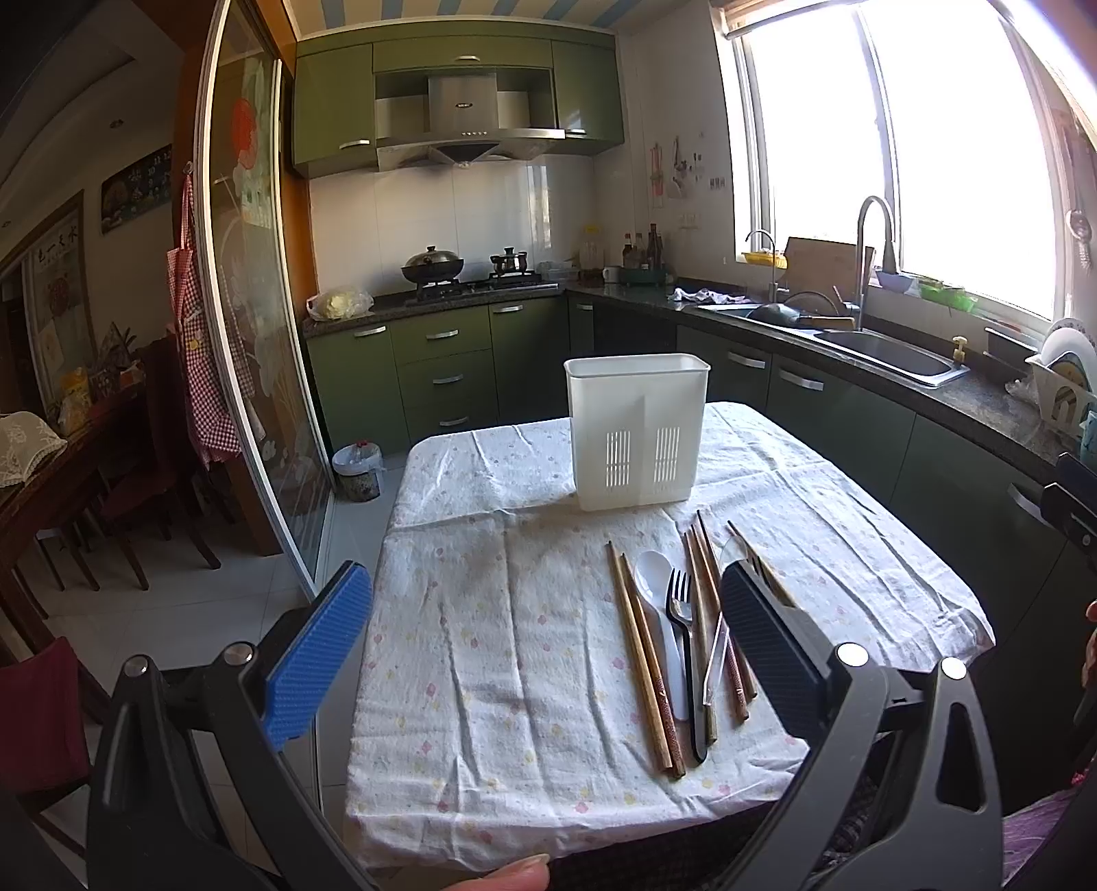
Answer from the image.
1. Who's farther from the camera here, the white holder @ (638,432) or the utensils @ (674,631)?
white holder
